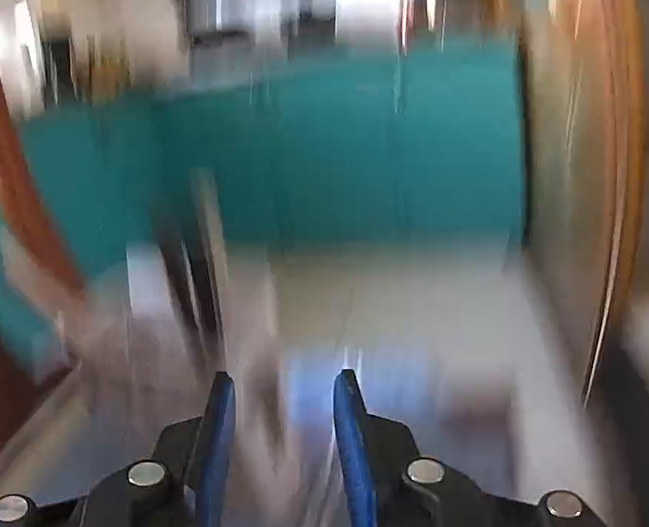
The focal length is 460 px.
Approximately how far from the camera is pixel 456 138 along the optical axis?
4.774ft

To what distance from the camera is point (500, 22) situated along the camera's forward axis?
1.546 meters

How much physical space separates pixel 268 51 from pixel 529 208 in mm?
1037

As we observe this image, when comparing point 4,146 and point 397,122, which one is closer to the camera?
point 4,146

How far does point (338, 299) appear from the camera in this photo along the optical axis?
1.466 meters

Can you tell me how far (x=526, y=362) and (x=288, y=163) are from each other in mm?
1013

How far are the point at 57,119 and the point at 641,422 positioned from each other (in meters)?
1.645

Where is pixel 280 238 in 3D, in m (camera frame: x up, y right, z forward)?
(0.094, -0.163, 1.719)

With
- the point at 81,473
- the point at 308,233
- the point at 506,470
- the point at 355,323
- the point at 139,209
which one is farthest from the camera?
the point at 308,233

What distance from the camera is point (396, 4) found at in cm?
172.2

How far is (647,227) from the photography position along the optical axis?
4.144 ft

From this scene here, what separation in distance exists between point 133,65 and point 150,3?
326mm

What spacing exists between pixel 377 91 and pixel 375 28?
557 mm

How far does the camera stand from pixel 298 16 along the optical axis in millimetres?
1584

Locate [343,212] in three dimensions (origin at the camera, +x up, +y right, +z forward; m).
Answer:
(0.180, 0.069, 1.636)

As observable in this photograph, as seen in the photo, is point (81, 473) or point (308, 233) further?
point (308, 233)

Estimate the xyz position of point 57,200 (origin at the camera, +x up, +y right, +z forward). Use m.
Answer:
(0.174, -0.721, 1.098)

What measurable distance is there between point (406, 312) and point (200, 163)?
35.89 inches

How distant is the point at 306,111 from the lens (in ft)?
4.911

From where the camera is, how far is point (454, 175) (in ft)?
4.955

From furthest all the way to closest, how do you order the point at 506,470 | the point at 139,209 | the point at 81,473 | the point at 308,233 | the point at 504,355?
the point at 308,233 > the point at 139,209 > the point at 504,355 > the point at 81,473 > the point at 506,470

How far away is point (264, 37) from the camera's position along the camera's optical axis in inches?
69.43

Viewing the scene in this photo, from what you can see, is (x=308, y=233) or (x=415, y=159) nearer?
(x=415, y=159)
